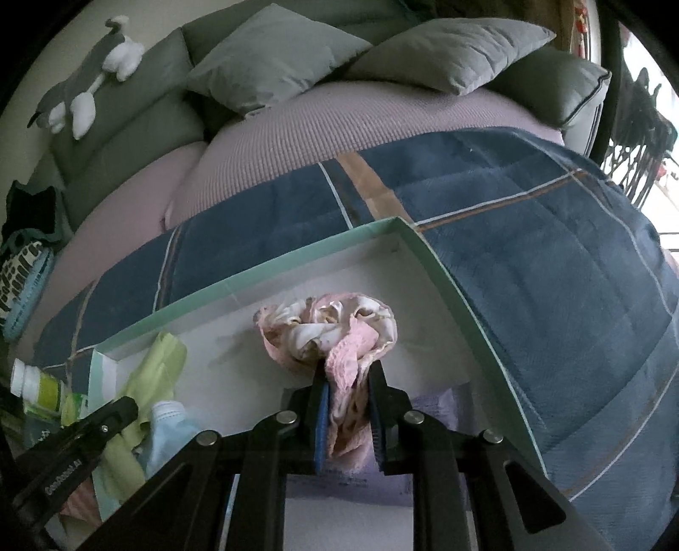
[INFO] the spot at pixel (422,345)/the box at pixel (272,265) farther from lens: The box at pixel (272,265).
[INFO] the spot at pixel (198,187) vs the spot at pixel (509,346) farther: The spot at pixel (198,187).
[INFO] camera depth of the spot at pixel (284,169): 29.4 cm.
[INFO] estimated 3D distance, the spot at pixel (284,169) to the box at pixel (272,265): 20.0 cm.
